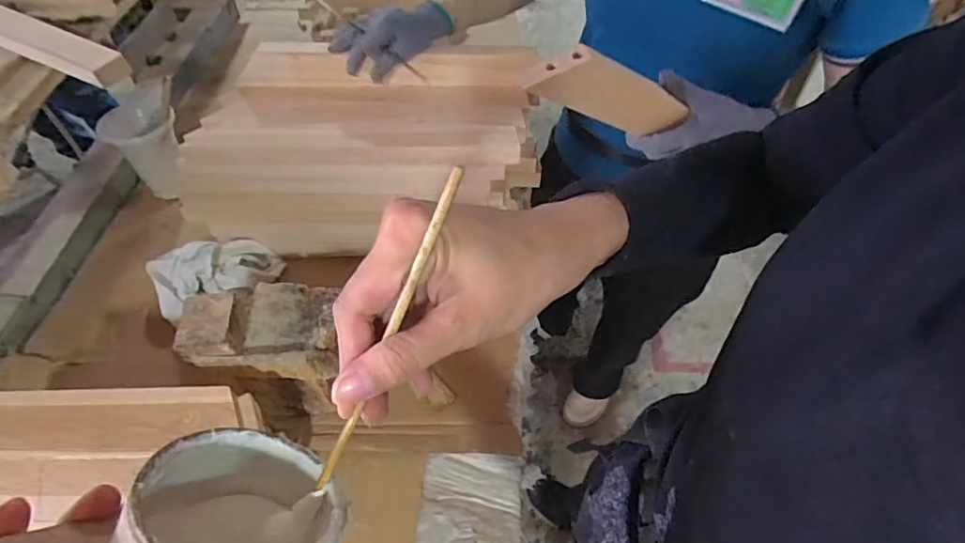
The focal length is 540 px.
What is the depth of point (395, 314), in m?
0.229
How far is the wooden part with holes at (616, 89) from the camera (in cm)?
57.6
